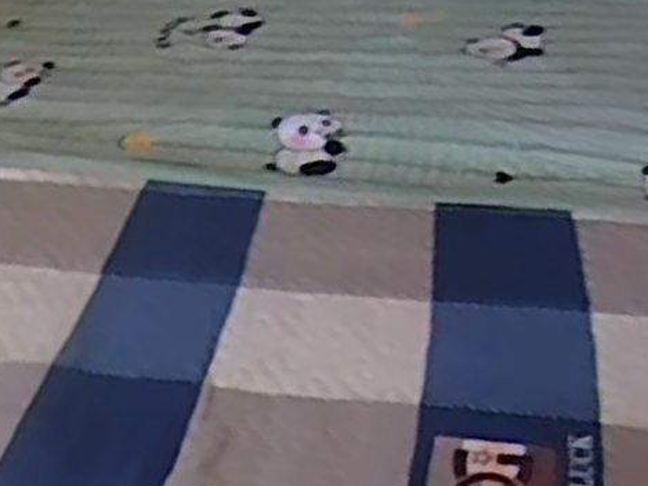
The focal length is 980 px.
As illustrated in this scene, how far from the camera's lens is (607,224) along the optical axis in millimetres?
1047

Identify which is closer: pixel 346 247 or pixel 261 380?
pixel 261 380

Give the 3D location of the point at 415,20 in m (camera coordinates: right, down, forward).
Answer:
(0.131, -0.324, 1.424)

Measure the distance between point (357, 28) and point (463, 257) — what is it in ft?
1.824

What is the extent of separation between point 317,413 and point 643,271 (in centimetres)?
36.3

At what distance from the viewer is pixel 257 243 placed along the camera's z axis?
3.322 ft

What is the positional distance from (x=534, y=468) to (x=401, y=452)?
10.2 centimetres

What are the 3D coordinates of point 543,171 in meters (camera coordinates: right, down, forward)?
(0.244, -0.081, 1.123)

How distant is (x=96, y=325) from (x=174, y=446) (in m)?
0.170

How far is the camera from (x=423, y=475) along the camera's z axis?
0.785m

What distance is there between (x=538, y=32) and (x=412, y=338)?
2.130ft

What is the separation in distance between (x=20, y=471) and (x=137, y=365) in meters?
0.146

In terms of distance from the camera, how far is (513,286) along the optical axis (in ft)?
3.141

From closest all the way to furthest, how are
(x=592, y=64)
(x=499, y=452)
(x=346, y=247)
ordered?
(x=499, y=452), (x=346, y=247), (x=592, y=64)

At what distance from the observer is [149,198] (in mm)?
1087

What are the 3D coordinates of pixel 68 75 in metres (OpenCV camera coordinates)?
(-0.359, -0.236, 1.341)

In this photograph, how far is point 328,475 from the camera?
77.5 cm

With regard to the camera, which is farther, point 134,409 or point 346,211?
point 346,211

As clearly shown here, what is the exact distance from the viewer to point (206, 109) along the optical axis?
4.041ft

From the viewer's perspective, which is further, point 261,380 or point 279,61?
point 279,61

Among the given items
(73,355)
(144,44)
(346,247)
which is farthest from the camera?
(144,44)

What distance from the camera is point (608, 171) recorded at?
43.72 inches

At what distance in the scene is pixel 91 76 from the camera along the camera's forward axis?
134.6 centimetres
